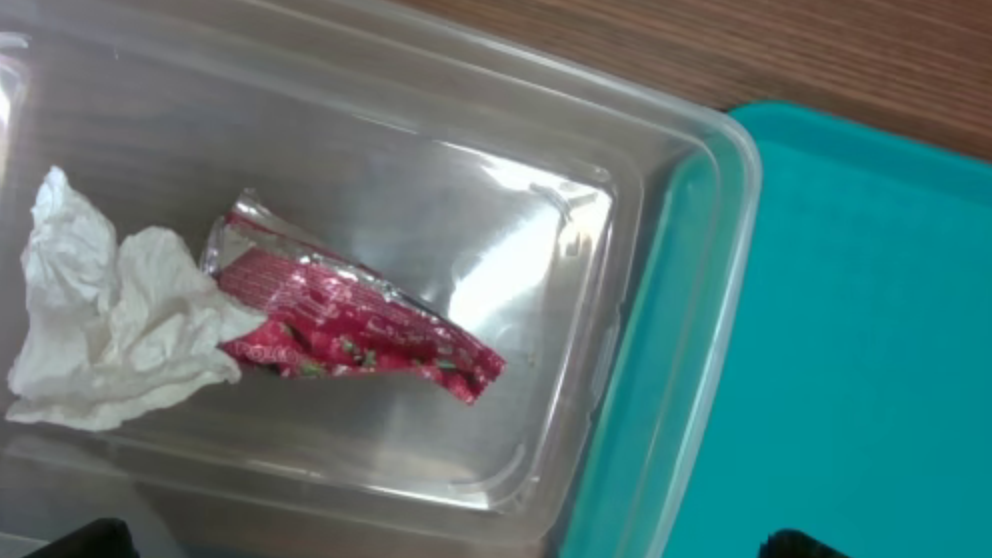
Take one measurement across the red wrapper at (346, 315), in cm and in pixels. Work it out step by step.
Actual size ≈ 5.0 cm
Opposite edges: (308, 374), (375, 272)
Size in pixels = √((375 − 308)² + (374 − 272)²) = 122 px
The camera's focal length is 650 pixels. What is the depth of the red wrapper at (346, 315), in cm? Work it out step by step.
Depth = focal length × actual size / size in pixels = 650 × 5.0 / 122 = 26.6 cm
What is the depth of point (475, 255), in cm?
29.6
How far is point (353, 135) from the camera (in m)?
0.283
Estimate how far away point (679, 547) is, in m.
0.323
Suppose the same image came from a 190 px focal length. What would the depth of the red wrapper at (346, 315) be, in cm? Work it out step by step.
Depth = focal length × actual size / size in pixels = 190 × 5.0 / 122 = 7.8 cm
